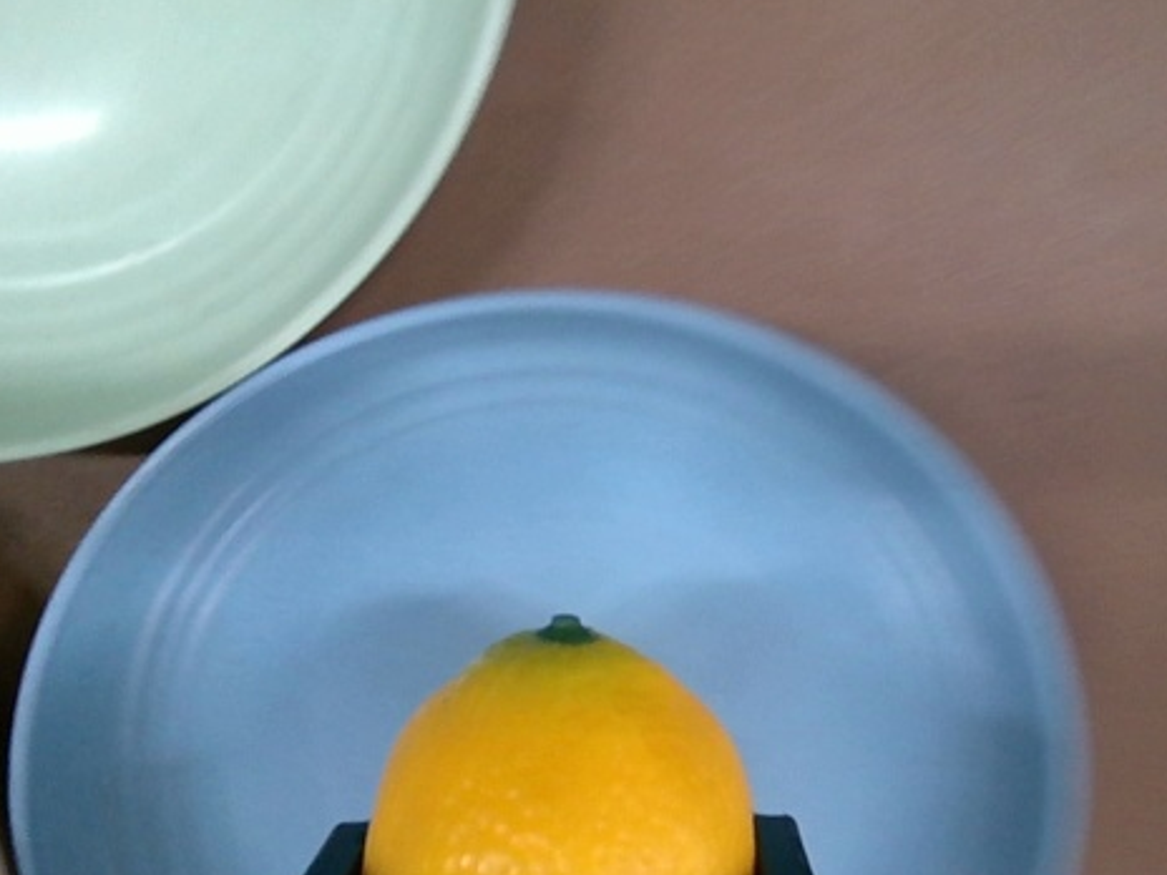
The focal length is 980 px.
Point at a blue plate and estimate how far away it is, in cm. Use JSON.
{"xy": [461, 471], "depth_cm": 19.0}
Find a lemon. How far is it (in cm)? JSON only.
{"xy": [562, 848], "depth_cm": 12.6}
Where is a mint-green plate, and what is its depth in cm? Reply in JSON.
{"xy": [127, 137], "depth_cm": 17.6}
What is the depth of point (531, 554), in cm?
19.6
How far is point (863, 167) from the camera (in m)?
0.190
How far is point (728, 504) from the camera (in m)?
0.196
